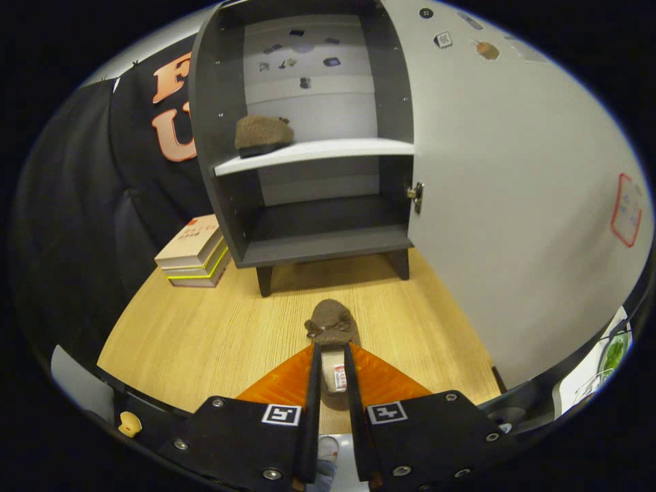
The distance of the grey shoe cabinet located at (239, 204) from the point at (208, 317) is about 11.2 in.
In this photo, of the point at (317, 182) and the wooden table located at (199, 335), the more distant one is the point at (317, 182).
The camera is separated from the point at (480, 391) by 8.1 in.
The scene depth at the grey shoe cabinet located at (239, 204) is 16.6 in.
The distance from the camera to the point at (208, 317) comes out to 16.4 in.
